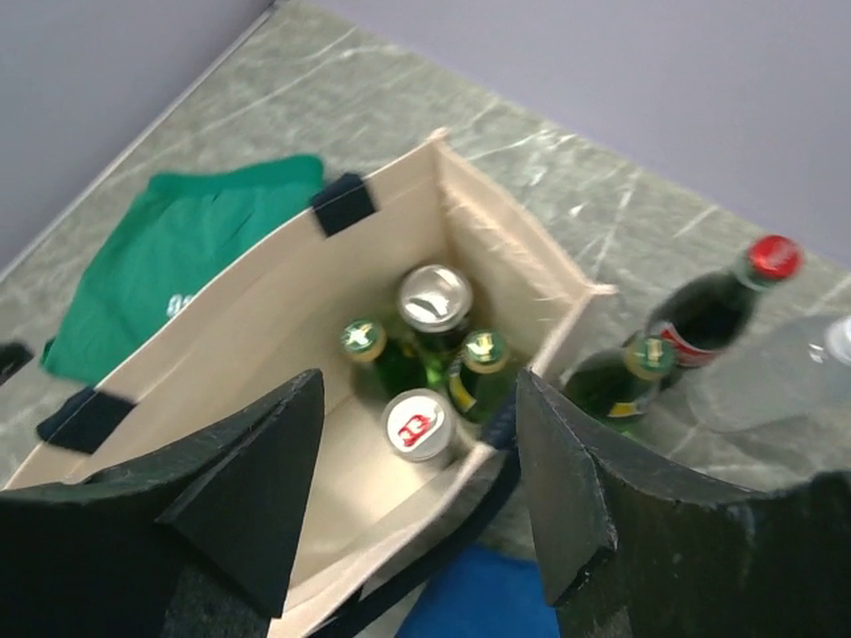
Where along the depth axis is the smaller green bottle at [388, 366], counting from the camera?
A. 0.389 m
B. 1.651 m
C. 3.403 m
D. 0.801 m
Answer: A
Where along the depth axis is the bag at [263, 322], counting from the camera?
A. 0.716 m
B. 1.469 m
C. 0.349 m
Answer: C
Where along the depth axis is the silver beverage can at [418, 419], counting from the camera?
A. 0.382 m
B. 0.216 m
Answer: A
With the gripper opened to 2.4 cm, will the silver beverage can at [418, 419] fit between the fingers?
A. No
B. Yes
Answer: A
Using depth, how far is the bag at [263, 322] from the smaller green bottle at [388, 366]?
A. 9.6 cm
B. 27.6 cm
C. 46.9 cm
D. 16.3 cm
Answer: A
